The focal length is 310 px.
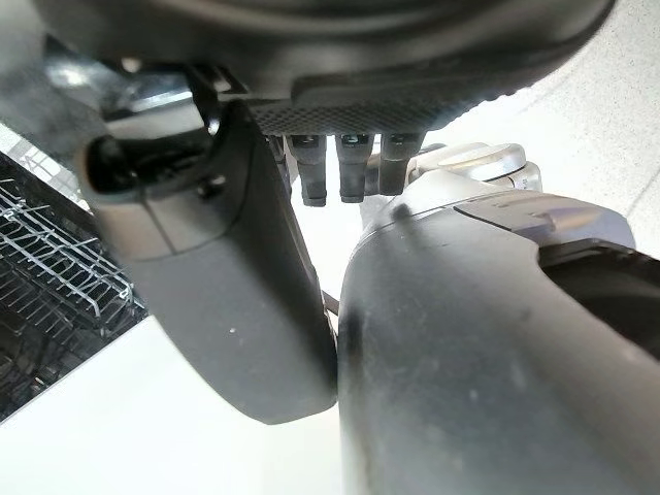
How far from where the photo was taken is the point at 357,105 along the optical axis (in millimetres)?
61

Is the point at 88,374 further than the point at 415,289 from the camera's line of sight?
Yes

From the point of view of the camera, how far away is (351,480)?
6.1 cm

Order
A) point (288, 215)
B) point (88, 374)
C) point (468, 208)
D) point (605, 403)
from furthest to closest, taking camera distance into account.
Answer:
1. point (88, 374)
2. point (468, 208)
3. point (288, 215)
4. point (605, 403)

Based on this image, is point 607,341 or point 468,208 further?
point 468,208

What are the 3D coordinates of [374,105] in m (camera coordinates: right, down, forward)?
(0.009, -0.030, 0.061)

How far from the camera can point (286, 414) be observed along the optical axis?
83mm

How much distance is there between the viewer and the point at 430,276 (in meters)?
0.07

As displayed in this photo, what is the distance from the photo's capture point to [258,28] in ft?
0.13

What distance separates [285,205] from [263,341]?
29 millimetres

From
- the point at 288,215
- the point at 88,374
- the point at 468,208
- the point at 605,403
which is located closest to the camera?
the point at 605,403

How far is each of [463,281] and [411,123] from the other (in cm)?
3.8

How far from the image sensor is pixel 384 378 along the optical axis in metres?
0.06

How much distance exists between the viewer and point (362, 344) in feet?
0.24

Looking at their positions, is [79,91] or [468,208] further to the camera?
[468,208]

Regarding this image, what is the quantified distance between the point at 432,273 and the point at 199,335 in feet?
0.17

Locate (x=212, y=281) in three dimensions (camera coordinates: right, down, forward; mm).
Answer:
(-20, 4, 55)

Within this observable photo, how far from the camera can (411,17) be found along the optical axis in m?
0.04

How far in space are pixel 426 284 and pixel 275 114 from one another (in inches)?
1.95

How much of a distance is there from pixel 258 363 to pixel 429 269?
46 mm

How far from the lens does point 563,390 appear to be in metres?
0.04

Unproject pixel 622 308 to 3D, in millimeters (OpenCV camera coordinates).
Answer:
(45, 8, 48)
